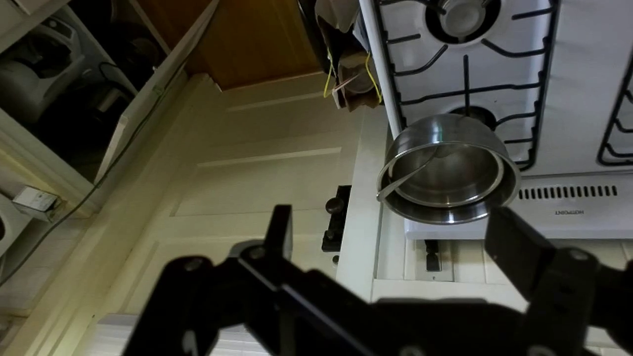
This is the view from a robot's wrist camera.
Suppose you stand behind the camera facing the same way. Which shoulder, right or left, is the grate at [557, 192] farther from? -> left
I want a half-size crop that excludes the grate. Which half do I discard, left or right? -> right
